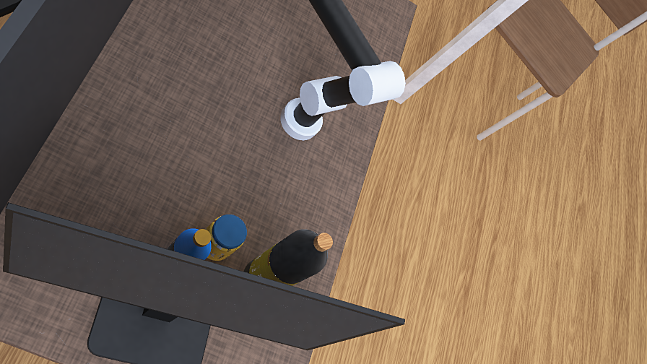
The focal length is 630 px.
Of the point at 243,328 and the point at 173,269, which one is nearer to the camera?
the point at 173,269

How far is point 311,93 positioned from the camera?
4.543 feet

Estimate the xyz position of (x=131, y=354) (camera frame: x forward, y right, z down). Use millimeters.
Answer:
(1180, -361, 325)

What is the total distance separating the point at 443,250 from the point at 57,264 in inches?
69.85

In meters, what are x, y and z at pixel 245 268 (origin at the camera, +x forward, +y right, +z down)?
(1.340, -0.166, 0.185)

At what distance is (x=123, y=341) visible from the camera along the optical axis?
3.875 feet

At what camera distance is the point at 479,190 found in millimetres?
2667

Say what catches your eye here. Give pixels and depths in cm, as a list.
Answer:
- jar [226, 236]: 124.2 cm
- bottle [293, 258]: 113.4 cm
- monitor [171, 293]: 98.0 cm

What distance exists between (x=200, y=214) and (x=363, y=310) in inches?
22.02

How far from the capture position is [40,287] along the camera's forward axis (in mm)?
1159

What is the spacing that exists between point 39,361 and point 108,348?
70.1 centimetres

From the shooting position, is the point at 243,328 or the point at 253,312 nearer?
the point at 253,312

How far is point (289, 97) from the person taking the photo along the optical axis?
1553 mm

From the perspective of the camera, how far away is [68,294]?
1177 mm

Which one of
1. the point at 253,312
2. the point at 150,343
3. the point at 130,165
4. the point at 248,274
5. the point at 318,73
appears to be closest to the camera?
the point at 248,274

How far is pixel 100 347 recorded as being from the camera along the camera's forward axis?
1.16 meters

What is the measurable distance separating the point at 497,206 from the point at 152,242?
177.5 centimetres

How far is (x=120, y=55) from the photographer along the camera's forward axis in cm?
138.9
